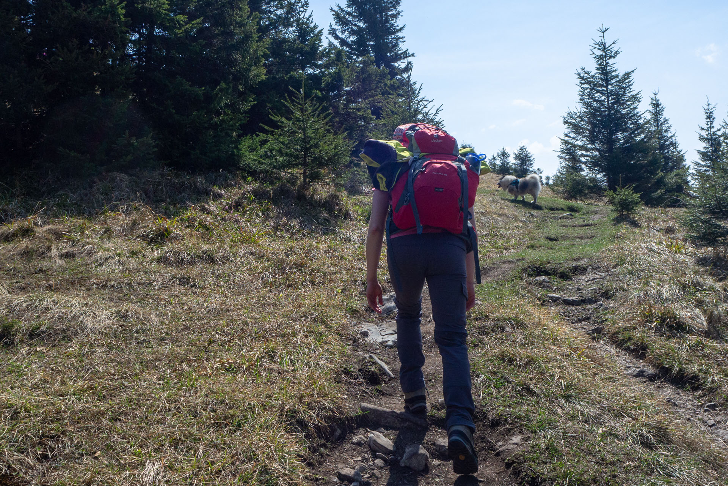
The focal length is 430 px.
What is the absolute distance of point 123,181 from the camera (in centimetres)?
729

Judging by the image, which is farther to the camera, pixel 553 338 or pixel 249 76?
pixel 249 76

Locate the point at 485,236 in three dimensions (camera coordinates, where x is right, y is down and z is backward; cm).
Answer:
(283, -16, -1000)

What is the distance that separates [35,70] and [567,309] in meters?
8.42

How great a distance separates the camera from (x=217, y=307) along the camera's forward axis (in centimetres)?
429

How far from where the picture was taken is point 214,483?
2.05 metres

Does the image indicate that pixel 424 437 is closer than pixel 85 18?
Yes

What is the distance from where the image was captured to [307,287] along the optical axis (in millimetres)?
5340

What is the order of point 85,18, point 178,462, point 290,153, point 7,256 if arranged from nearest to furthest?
1. point 178,462
2. point 7,256
3. point 85,18
4. point 290,153

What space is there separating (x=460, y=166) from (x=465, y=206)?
0.77 ft

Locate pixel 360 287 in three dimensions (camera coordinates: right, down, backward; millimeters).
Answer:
(-42, 573, -5539)

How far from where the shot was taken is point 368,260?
263 cm

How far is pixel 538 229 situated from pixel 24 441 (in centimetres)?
1125

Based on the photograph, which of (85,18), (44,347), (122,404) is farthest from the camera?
(85,18)

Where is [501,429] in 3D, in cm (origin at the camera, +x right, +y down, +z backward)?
(87, 118, -272)

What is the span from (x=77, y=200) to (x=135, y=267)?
8.32 feet

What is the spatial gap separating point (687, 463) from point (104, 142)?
8.41m

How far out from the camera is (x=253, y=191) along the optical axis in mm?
8602

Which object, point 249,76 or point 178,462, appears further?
point 249,76

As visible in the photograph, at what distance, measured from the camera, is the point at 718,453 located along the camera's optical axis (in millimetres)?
2443

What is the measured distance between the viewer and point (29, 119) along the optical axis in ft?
22.9

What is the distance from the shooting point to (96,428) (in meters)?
2.34

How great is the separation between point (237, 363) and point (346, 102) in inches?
567
